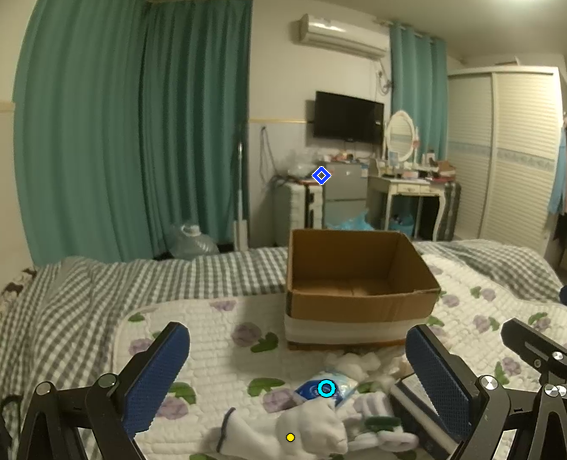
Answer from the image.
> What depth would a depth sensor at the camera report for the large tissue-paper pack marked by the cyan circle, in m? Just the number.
0.27
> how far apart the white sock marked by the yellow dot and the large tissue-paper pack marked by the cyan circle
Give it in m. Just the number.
0.10
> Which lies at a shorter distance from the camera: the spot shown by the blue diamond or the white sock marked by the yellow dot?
white sock marked by the yellow dot
